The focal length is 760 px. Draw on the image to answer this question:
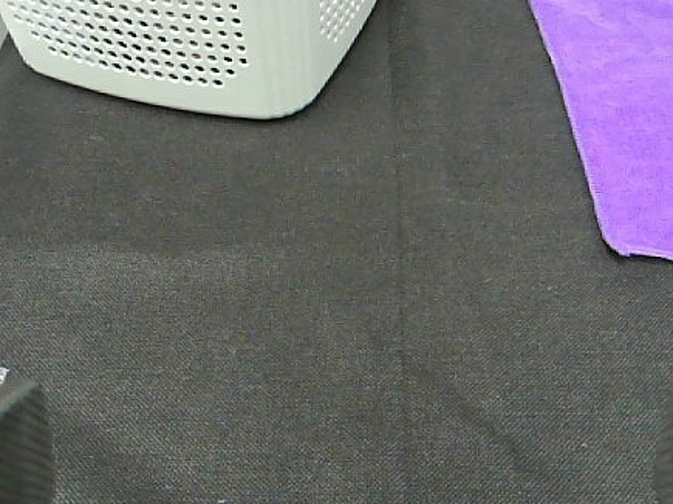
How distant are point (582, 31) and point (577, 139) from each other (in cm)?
10.4

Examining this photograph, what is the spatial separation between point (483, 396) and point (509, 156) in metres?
0.16

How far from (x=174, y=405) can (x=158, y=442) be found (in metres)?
0.02

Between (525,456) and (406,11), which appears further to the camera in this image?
(406,11)

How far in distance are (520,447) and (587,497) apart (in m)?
0.03

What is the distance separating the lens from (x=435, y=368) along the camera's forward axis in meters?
0.36

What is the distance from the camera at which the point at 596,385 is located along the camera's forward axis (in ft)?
1.15

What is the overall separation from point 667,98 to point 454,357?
0.23m

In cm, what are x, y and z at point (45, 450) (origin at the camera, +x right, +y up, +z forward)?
(-4.5, -3.0, 12.0)

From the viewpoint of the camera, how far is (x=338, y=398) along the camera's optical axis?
0.35 meters

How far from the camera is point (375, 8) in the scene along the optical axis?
0.54 meters

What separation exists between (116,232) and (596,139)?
27.9 centimetres

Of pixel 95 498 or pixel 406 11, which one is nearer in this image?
pixel 95 498

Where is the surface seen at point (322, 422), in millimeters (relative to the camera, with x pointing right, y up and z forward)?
(-6, -77, 345)

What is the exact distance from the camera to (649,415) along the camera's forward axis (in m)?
0.34

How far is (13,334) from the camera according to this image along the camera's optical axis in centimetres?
38.2

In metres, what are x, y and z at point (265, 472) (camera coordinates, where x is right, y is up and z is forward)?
(-0.030, -0.095, 0.333)

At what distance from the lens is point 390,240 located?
1.337 ft

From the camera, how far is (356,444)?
33.8 cm

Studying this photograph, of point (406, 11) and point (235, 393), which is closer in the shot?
point (235, 393)

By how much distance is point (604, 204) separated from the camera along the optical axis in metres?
0.41
